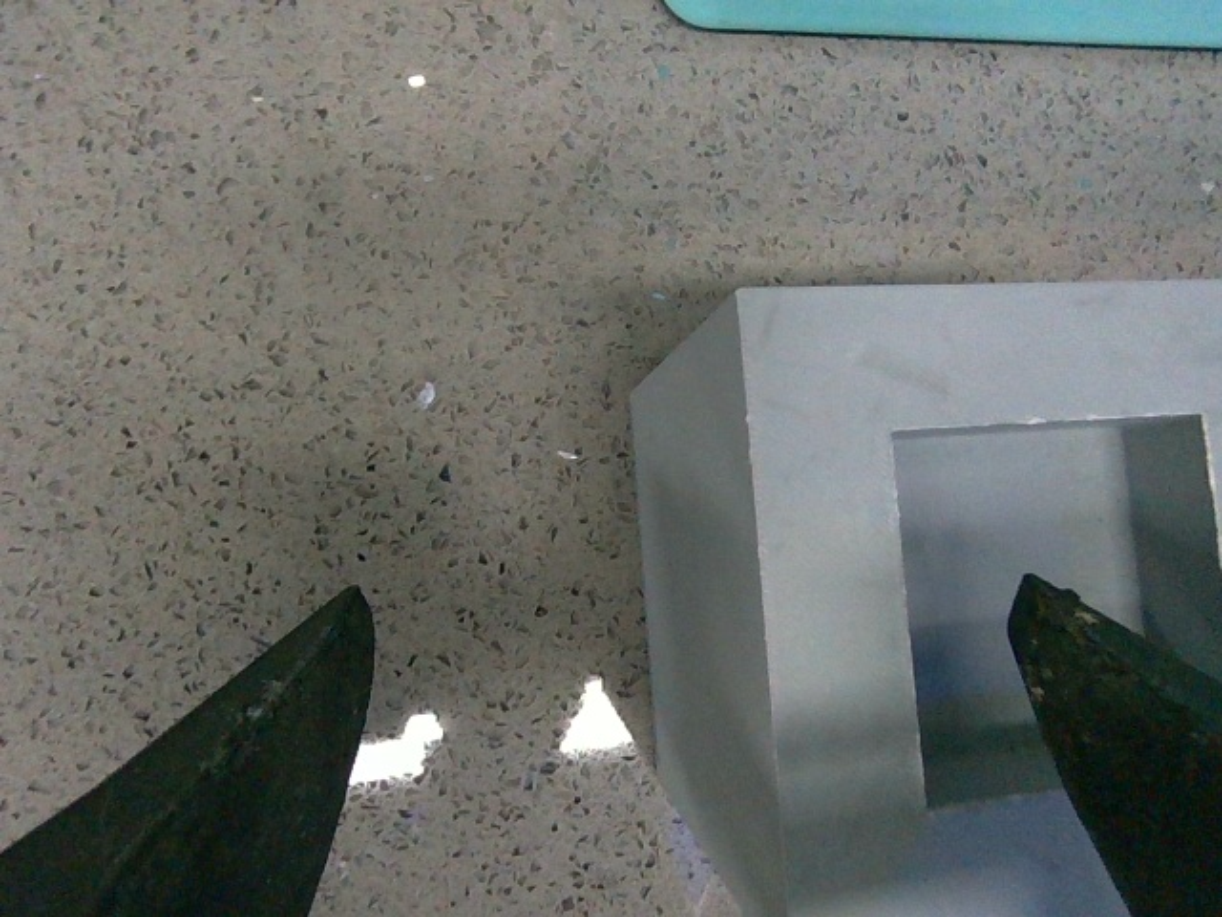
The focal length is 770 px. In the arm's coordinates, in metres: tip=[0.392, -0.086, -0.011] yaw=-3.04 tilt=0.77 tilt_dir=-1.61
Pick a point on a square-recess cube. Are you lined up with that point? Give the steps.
Square-recess cube: pixel (863, 457)
Going straight down, the gripper lands at: (605, 627)
Error right in the picture ~ 0.021 m
Error up in the picture ~ 0.019 m
Picture right, in the arm's axes = (cos(yaw), sin(yaw)) = (cos(-3.04), sin(-3.04)) = (-0.995, -0.101)
Picture up, in the arm's axes = (-sin(yaw), cos(yaw)) = (0.101, -0.995)
Move = error right * picture right + error up * picture up = 0.021 * (-0.995, -0.101) + 0.019 * (0.101, -0.995) = (-0.019, -0.021) m
Goal = tip + move = (0.392, -0.086) + (-0.019, -0.021) = (0.373, -0.107) m
Distance to move = sqrt((-0.019)**2 + (-0.021)**2) = 0.028 m
Lined up (within 0.02 m)? 0.028 >= 0.02, so no
